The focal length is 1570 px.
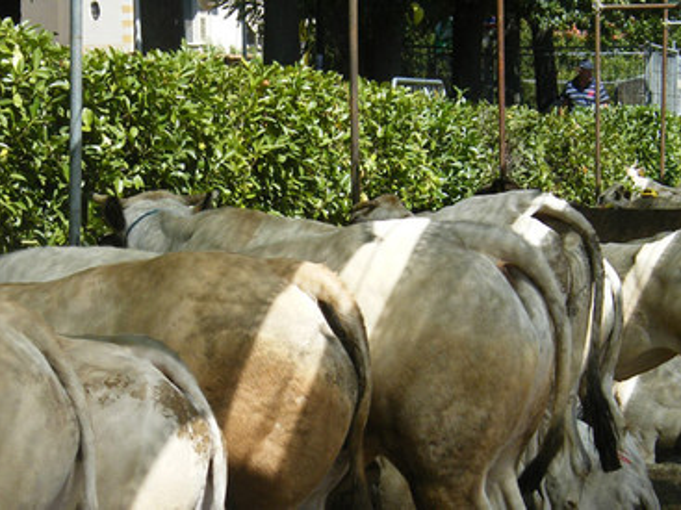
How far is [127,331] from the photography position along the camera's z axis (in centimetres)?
508

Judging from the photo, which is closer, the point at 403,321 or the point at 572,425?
the point at 403,321

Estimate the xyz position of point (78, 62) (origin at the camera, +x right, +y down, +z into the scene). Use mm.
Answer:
(-1311, -967, 7839)

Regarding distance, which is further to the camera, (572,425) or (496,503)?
(572,425)

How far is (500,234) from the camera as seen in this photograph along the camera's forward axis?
6.70m

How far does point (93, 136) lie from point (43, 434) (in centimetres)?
539

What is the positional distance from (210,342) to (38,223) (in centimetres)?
352

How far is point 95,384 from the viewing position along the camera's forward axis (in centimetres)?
415

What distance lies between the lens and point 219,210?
7951 mm

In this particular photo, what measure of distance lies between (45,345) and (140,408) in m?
0.39

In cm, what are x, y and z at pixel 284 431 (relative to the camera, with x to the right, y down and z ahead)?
(-18, 57, 509)

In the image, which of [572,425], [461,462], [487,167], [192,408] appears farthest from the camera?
[487,167]

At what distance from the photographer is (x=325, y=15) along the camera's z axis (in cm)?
2437

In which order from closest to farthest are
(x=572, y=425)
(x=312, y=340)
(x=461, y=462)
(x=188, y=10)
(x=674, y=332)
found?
(x=312, y=340) < (x=461, y=462) < (x=572, y=425) < (x=674, y=332) < (x=188, y=10)

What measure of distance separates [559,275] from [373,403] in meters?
1.54

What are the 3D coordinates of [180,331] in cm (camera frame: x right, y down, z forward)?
(-51, 24, 502)

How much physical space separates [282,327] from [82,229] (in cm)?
402

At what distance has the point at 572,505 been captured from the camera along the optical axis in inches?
312

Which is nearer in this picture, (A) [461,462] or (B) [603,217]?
(A) [461,462]

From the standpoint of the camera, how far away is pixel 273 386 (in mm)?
5029

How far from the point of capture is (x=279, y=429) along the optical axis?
16.7ft

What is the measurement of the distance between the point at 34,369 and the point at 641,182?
18.9m

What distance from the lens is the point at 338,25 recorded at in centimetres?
2381
